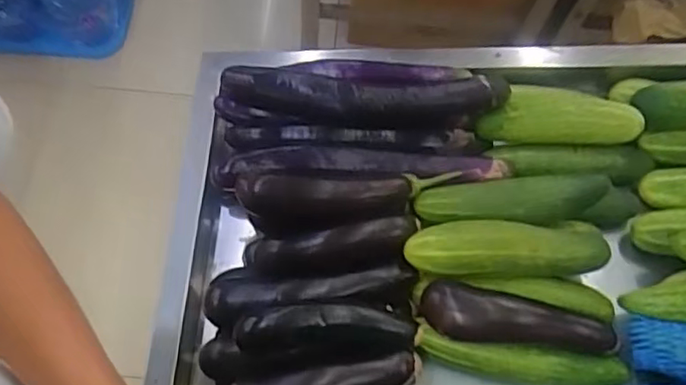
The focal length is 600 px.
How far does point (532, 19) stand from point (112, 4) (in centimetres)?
115.7

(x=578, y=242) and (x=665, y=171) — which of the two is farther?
(x=665, y=171)

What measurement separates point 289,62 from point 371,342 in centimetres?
40.8

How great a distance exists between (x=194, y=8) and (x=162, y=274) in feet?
2.598

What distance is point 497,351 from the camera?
2.164ft

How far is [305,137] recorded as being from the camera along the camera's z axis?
75.1 centimetres

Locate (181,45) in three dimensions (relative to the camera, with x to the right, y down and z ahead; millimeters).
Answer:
(-466, -424, 1716)

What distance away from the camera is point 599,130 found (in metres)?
0.737

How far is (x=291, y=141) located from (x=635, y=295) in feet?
1.435

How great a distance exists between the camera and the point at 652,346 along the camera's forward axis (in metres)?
0.634

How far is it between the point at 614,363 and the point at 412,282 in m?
0.232

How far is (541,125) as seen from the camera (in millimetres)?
748

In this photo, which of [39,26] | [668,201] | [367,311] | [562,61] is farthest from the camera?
[39,26]

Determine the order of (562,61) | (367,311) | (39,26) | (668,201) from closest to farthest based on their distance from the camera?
(367,311)
(668,201)
(562,61)
(39,26)

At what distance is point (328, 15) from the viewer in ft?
5.292

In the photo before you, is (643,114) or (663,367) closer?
(663,367)

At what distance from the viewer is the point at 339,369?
0.618m

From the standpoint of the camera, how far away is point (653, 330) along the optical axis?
2.101ft

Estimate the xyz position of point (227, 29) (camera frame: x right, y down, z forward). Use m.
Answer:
(-0.326, -0.458, 1.674)

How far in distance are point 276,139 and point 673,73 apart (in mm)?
529

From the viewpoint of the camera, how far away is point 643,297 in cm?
66.2

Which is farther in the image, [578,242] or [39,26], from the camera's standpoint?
[39,26]

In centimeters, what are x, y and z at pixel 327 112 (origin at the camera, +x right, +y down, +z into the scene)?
(-2.1, -10.2, 76.2)
